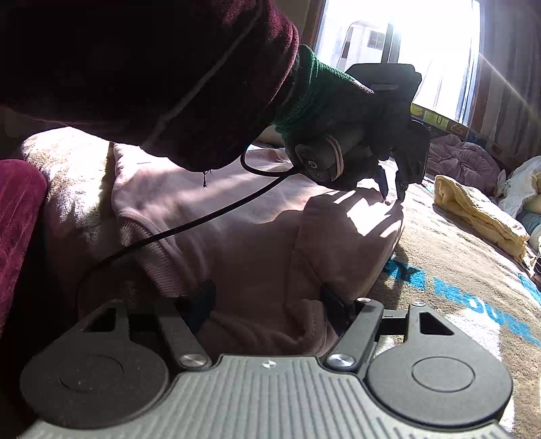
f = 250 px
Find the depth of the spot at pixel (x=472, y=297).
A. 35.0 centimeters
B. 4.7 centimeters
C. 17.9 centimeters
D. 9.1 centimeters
C
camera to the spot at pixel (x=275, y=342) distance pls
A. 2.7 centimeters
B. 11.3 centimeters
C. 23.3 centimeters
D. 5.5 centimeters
B
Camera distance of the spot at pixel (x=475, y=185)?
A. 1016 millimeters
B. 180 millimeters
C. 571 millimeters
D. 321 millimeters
A
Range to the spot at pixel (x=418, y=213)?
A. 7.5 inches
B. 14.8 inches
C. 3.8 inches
B
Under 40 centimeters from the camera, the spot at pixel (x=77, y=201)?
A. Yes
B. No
A
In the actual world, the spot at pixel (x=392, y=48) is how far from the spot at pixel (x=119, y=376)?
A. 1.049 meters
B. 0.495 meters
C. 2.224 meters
C
